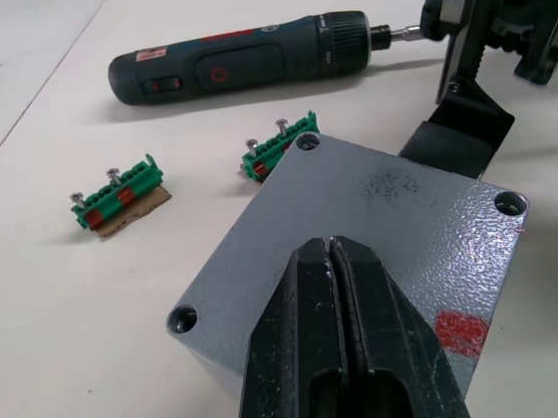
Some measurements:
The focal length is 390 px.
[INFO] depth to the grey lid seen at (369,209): 11.6 centimeters
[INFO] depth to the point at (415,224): 11.1 centimeters
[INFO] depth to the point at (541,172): 18.7 centimeters
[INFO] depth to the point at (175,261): 18.8 centimeters
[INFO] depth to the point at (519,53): 13.8 centimeters
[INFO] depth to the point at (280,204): 12.2 centimeters
